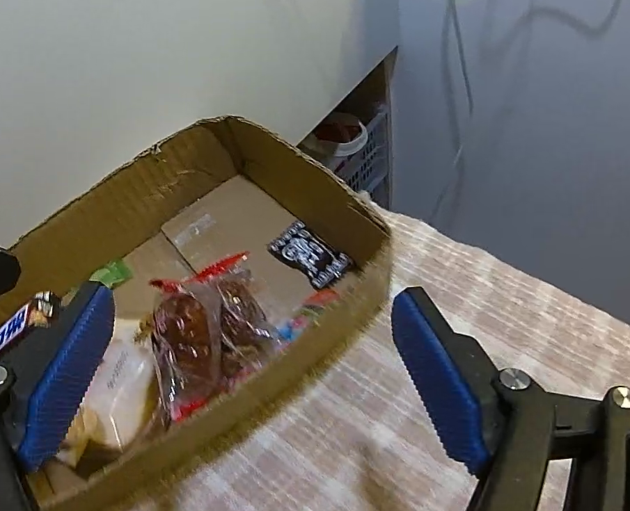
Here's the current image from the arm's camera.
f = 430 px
depth check: point (441, 258) beyond point (459, 421)? Reply YES or NO.
YES.

I want the one farther from the camera, point (70, 87) or point (402, 138).
Point (402, 138), it's more distant.

Say the depth of point (182, 229). Give it in centimetres.
The depth is 30.0 centimeters.

In this picture, how far from the camera is point (280, 474) in centimetres?
Looks like 20.8 centimeters.

Give the depth of point (88, 359) relative to the camera. Give it in centimetres.
9.1 centimeters or so.

